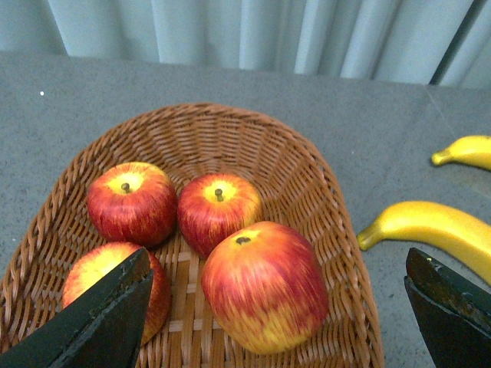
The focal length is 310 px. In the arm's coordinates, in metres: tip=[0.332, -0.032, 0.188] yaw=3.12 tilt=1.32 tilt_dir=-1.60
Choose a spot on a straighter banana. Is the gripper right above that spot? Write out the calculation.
Straighter banana: pixel (439, 225)
Where the gripper would land: (253, 335)
Error right in the image ≈ 0.184 m
Error up in the image ≈ 0.125 m
Image right, in the arm's axes = (cos(yaw), sin(yaw)) = (cos(3.12), sin(3.12)) = (-1.000, 0.022)
Image up, in the arm's axes = (-sin(yaw), cos(yaw)) = (-0.022, -1.000)
Move = error right × image right + error up × image up = 0.184 × (-1.000, 0.022) + 0.125 × (-0.022, -1.000) = (-0.187, -0.121) m
New position = tip + move = (0.332, -0.032) + (-0.187, -0.121) = (0.145, -0.153) m
Distance to move = √((-0.187)² + (-0.121)²) = 0.223 m
Lined up (within 0.02 m)? 0.223 ≥ 0.02, so no
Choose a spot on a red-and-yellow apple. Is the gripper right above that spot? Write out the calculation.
Red-and-yellow apple: pixel (265, 289)
Where the gripper would land: (253, 335)
Error right in the image ≈ 0.005 m
Error up in the image ≈ 0.015 m
Image right, in the arm's axes = (cos(yaw), sin(yaw)) = (cos(3.12), sin(3.12)) = (-1.000, 0.022)
Image up, in the arm's axes = (-sin(yaw), cos(yaw)) = (-0.022, -1.000)
Move = error right × image right + error up × image up = 0.005 × (-1.000, 0.022) + 0.015 × (-0.022, -1.000) = (-0.005, -0.015) m
New position = tip + move = (0.332, -0.032) + (-0.005, -0.015) = (0.327, -0.047) m
Distance to move = √((-0.005)² + (-0.015)²) = 0.016 m
Lined up (within 0.02 m)? 0.016 < 0.02, so yes
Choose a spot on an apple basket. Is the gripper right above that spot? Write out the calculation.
Apple basket: pixel (192, 139)
Where the gripper would land: (253, 335)
Error right in the image ≈ -0.062 m
Error up in the image ≈ 0.224 m
Image right, in the arm's axes = (cos(yaw), sin(yaw)) = (cos(3.12), sin(3.12)) = (-1.000, 0.022)
Image up, in the arm's axes = (-sin(yaw), cos(yaw)) = (-0.022, -1.000)
Move = error right × image right + error up × image up = -0.062 × (-1.000, 0.022) + 0.224 × (-0.022, -1.000) = (0.057, -0.225) m
New position = tip + move = (0.332, -0.032) + (0.057, -0.225) = (0.389, -0.257) m
Distance to move = √(0.057² + (-0.225)²) = 0.232 m
Lined up (within 0.02 m)? 0.232 ≥ 0.02, so no
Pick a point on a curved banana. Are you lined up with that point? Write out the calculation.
Curved banana: pixel (471, 149)
Where the gripper would land: (253, 335)
Error right in the image ≈ 0.282 m
Error up in the image ≈ 0.248 m
Image right, in the arm's axes = (cos(yaw), sin(yaw)) = (cos(3.12), sin(3.12)) = (-1.000, 0.022)
Image up, in the arm's axes = (-sin(yaw), cos(yaw)) = (-0.022, -1.000)
Move = error right × image right + error up × image up = 0.282 × (-1.000, 0.022) + 0.248 × (-0.022, -1.000) = (-0.287, -0.242) m
New position = tip + move = (0.332, -0.032) + (-0.287, -0.242) = (0.045, -0.274) m
Distance to move = √((-0.287)² + (-0.242)²) = 0.375 m
Lined up (within 0.02 m)? 0.375 ≥ 0.02, so no
